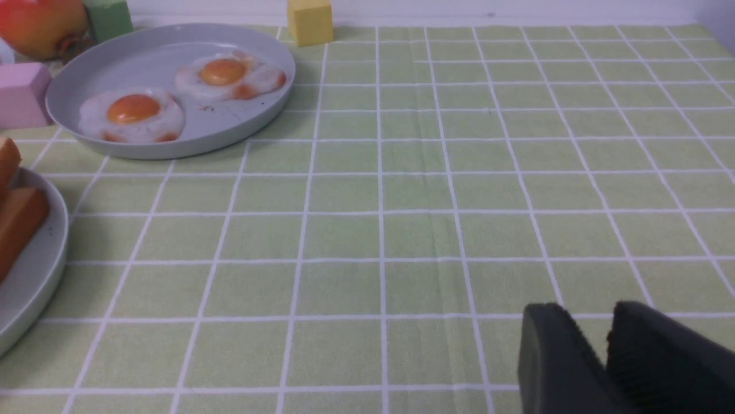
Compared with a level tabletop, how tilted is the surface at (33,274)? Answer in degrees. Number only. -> 6
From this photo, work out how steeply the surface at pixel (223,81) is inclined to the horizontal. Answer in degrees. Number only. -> 9
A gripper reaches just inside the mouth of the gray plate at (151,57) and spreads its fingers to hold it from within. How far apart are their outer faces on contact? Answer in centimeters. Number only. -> 17.8
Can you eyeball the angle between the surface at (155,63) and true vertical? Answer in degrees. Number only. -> 85
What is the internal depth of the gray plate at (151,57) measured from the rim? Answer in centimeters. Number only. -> 1.7
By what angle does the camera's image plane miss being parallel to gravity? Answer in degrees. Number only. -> 43
